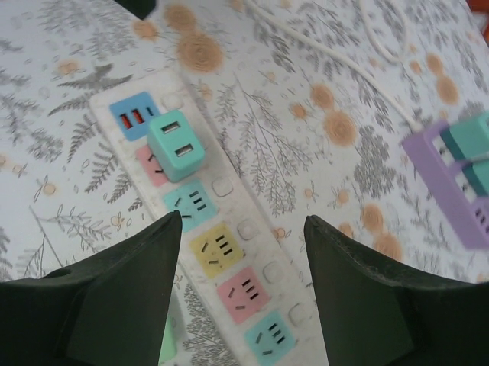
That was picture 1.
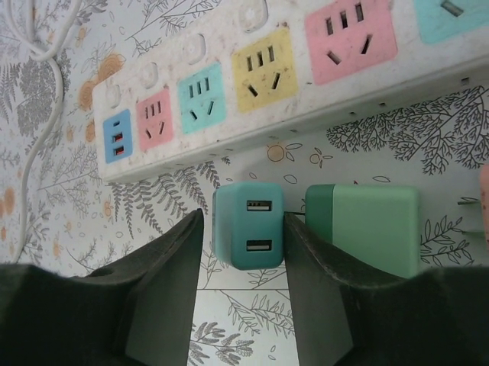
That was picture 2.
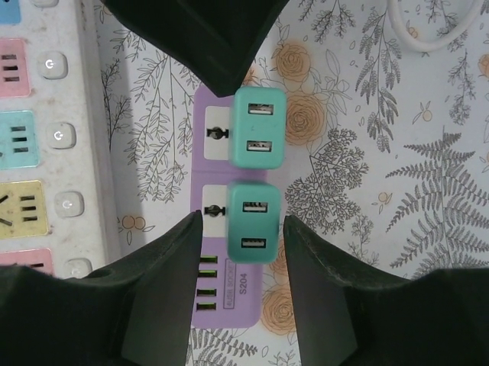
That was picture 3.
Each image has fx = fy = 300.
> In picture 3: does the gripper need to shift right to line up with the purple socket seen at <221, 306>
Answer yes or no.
No.
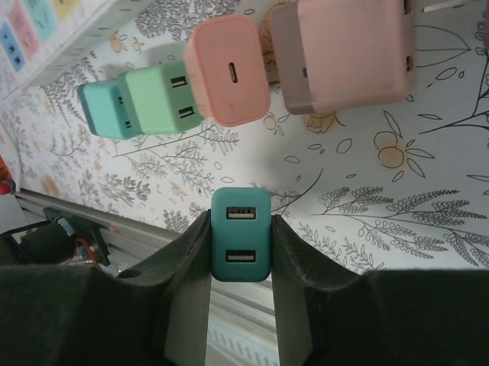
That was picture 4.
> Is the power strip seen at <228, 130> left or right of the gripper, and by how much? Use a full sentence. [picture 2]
The left/right gap between the gripper fingers and the power strip seen at <228, 130> measures 0.8 centimetres to the left.
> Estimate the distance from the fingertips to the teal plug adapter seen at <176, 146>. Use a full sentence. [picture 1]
The teal plug adapter seen at <176, 146> sits 8.1 centimetres from the gripper's fingertips.
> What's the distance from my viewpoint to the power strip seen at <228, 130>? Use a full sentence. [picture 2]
Along the camera's viewing axis, the power strip seen at <228, 130> is 15.8 centimetres out.
